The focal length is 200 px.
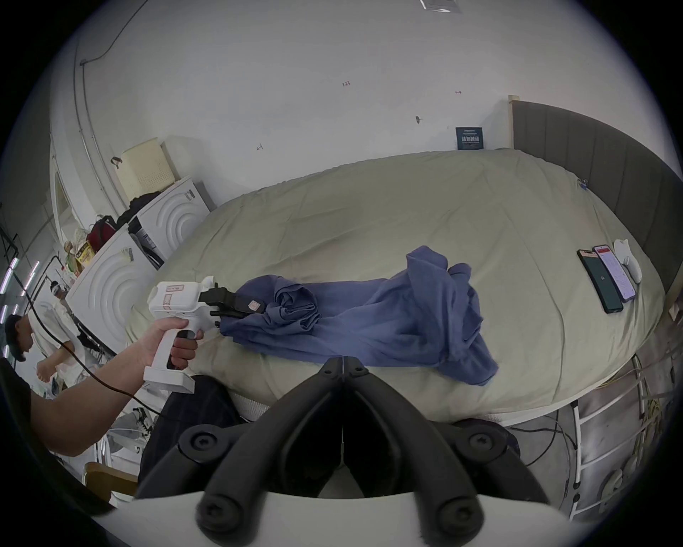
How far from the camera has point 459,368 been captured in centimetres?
19.5

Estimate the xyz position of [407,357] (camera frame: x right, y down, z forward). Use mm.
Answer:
(83, 106, 233)

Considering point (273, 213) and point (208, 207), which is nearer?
point (273, 213)

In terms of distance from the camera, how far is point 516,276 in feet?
0.872

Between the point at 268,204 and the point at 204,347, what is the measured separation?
689 mm

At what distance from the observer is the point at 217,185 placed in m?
1.301

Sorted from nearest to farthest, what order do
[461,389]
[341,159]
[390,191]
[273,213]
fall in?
[461,389] < [390,191] < [273,213] < [341,159]

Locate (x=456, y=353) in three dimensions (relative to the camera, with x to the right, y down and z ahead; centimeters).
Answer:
(12.9, 9.0, 19.2)

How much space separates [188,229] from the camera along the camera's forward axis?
112.9cm

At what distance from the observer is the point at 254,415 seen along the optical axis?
273 mm

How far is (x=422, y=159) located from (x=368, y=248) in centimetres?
68.0

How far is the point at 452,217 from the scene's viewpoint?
0.419 meters

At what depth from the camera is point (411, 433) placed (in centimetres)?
4.8

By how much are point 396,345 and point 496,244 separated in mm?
293

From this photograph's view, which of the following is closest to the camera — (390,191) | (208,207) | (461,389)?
(461,389)

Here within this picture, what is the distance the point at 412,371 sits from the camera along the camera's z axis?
230 mm

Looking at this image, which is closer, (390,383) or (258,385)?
(390,383)

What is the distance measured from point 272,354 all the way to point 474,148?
4.571 feet

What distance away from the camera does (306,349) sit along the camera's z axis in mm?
283

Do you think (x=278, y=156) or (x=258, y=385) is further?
(x=278, y=156)

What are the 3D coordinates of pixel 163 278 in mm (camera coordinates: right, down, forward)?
(-823, 21, 692)

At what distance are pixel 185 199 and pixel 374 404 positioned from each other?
64.14 inches

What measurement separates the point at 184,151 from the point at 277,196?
111.7 centimetres
